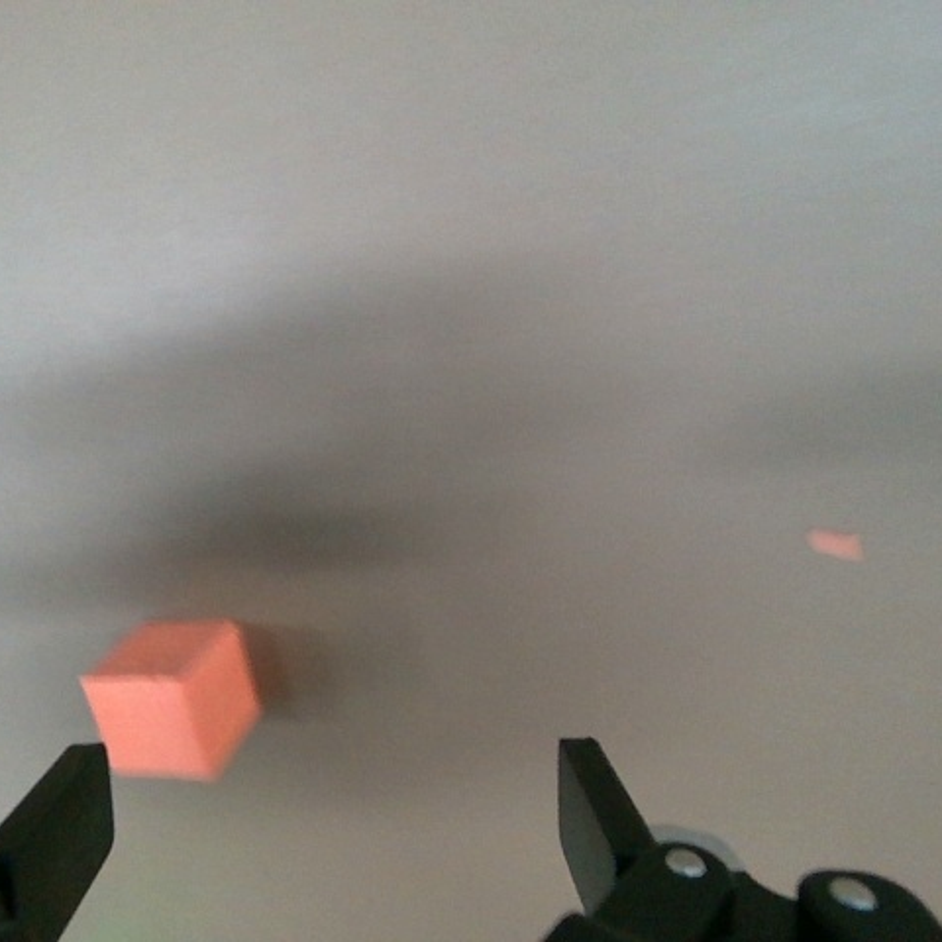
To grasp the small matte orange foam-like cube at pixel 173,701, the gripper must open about 8.3 centimeters.
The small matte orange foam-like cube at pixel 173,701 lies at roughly 36.8 centimeters from the camera.
